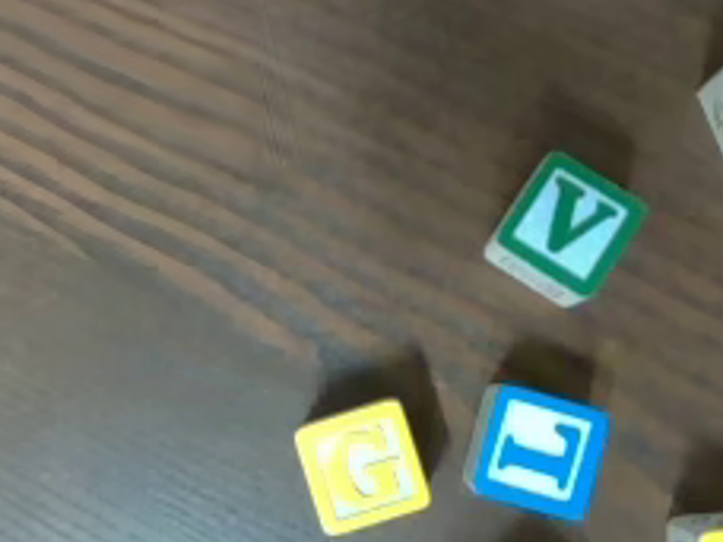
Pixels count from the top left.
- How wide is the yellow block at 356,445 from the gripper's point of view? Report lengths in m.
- 0.030 metres wide.
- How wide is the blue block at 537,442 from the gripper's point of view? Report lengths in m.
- 0.032 metres wide.
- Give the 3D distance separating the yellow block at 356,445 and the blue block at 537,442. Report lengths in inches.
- About 1.9 inches apart.
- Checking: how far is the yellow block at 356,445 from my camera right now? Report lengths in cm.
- Looks like 27.6 centimetres.
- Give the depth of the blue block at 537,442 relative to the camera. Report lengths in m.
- The depth is 0.272 metres.
